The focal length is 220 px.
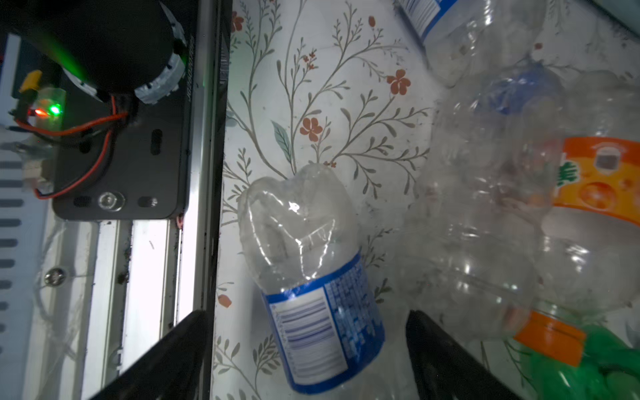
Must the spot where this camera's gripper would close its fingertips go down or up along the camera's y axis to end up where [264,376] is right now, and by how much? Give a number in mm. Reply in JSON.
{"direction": "down", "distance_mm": 54}

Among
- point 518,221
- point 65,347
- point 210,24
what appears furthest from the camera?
point 210,24

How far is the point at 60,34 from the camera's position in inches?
3.61

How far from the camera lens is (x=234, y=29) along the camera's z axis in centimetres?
16.2

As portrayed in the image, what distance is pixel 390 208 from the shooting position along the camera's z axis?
0.159m

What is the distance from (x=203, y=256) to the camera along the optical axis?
14.5 centimetres

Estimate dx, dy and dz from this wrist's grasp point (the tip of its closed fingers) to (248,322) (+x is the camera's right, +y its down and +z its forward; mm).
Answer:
(-36, 25, 46)

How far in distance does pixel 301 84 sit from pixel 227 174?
0.080 meters

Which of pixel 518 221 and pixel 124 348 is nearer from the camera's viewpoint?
pixel 518 221

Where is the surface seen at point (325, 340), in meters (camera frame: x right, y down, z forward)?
(0.007, 0.056, 0.092)

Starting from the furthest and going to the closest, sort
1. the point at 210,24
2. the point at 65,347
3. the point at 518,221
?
the point at 210,24
the point at 65,347
the point at 518,221

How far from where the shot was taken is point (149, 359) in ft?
0.219

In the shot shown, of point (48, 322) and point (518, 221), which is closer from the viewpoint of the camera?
point (518, 221)

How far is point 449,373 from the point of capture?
0.069m

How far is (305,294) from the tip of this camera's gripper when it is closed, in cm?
1.2

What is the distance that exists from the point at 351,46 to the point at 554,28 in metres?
0.185

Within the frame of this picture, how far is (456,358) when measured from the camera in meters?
0.067

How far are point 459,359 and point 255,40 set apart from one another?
7.76 inches

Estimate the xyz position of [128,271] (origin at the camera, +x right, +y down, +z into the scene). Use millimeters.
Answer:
(-112, 45, 140)

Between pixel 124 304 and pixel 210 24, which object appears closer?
pixel 124 304

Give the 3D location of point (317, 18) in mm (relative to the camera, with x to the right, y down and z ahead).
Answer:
(7, -126, 170)

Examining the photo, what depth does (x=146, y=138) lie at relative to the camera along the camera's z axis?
5.54 inches

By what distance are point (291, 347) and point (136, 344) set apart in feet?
0.352

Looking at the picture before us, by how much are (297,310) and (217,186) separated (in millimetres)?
95

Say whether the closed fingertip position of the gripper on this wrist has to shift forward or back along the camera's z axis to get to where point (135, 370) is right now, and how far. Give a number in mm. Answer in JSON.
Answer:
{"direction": "back", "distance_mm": 31}

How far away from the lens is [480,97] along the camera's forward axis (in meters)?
0.123

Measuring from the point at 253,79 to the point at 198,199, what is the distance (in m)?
0.087
